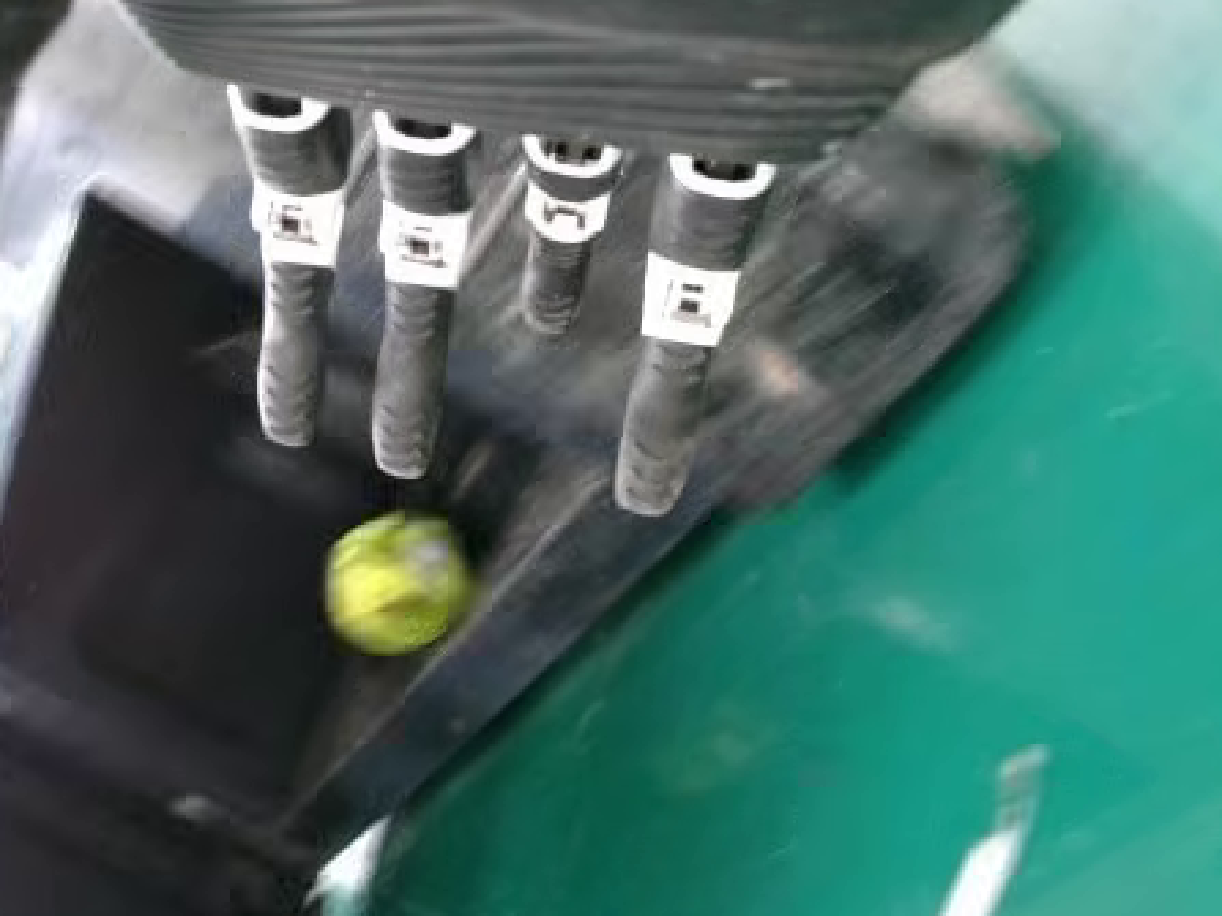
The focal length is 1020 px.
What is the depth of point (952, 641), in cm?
20.2
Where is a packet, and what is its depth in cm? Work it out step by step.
Location: (400, 581)
Edge pixels: (370, 521), (419, 651)
Size in pixels = sqrt((419 - 370)^2 + (651 - 521)^2) = 139 px
True size ≈ 5.8 cm
Depth = focal length * true size / size in pixels = 1020 * 5.8 / 139 = 42.6 cm
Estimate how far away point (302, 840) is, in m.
0.474
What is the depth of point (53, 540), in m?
0.468
